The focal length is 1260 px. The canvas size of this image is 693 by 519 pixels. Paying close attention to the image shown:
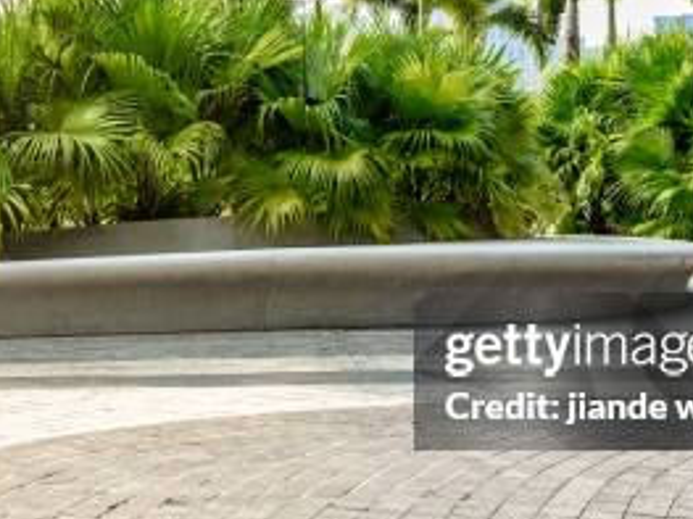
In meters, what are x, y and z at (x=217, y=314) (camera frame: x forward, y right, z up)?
(9.31, -0.96, -0.41)

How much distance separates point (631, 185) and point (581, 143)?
1.86m

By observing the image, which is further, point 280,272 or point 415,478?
point 280,272

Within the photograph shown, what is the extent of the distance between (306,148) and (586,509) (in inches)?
231

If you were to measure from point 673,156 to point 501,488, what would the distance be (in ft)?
43.9

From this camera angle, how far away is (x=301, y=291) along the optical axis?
9.34m

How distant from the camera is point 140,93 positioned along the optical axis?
32.1 ft

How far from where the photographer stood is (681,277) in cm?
1071

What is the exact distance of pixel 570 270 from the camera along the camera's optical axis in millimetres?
9521

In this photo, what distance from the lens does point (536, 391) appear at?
22.8 ft

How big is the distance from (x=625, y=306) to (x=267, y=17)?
384 cm

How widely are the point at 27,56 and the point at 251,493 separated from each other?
19.9 feet

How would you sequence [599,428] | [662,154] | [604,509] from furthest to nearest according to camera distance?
[662,154], [599,428], [604,509]

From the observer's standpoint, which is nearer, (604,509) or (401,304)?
(604,509)

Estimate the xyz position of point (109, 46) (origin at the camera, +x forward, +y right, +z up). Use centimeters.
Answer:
(1003, -192, 172)

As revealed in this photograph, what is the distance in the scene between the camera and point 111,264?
8.97 metres

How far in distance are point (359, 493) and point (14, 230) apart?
18.5 feet

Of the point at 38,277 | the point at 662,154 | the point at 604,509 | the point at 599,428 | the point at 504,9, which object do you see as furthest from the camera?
the point at 504,9

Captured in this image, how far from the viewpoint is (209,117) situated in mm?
10208

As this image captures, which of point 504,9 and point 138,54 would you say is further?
point 504,9

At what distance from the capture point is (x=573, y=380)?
7535 mm

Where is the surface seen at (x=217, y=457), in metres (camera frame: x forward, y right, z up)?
(5.40, -0.55, -0.84)

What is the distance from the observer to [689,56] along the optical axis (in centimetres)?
1786
